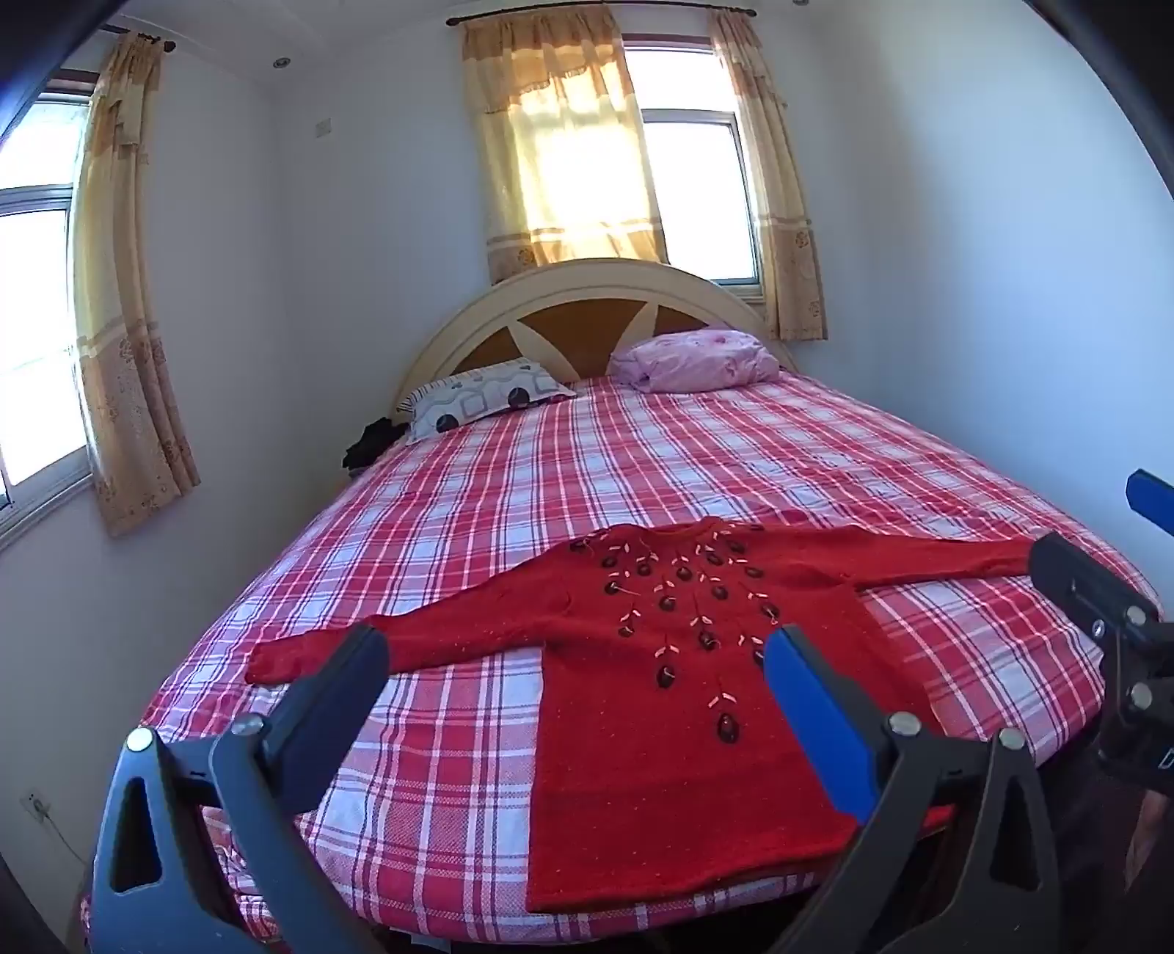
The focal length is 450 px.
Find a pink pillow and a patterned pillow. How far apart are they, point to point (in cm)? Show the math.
Pink pillow: pixel (706, 359), depth: about 149.2 cm
Patterned pillow: pixel (442, 405), depth: about 149.6 cm
Offset in the image plane: about 94.8 cm
Depth offset = 149.6 - 149.2 = 0.4 cm
Total distance = sqrt(offset in the image plane^2 + depth offset^2) = sqrt(94.8^2 + 0.4^2) = 94.8 cm
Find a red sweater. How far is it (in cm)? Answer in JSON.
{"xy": [674, 780], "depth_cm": 29.5}
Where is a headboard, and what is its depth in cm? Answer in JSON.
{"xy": [564, 316], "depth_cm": 183.1}
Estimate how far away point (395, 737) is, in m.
0.367
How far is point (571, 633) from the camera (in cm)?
46.5
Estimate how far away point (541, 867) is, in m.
0.238
